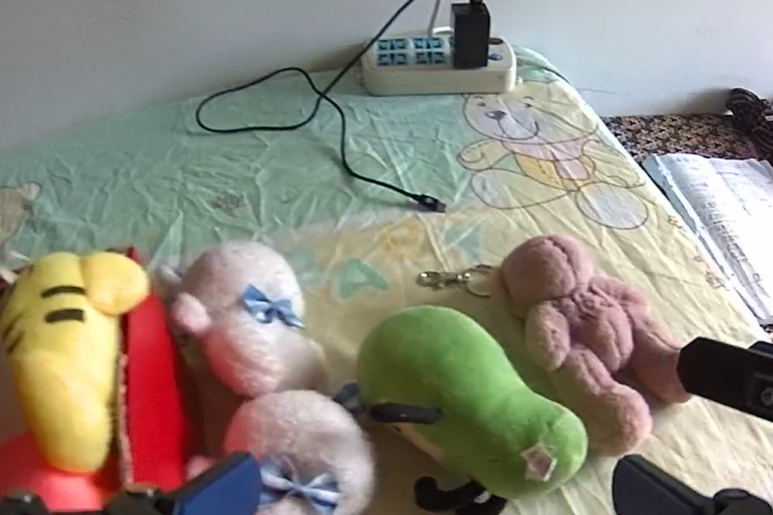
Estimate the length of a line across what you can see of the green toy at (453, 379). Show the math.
Real size ≈ 11.4 cm
Edges: (413, 307), (519, 499)
Size in the image = sqrt((519 - 413)^2 + (499 - 307)^2) = 219 px
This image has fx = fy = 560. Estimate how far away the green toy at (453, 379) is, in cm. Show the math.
Depth = focal length * real size / size in the image = 560 * 11.4 / 219 = 29.2 cm
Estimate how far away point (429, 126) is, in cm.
53.8
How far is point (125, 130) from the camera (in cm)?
53.0
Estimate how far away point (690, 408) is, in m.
0.35
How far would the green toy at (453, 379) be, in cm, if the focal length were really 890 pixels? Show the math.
Depth = focal length * real size / size in the image = 890 * 11.4 / 219 = 46.3 cm
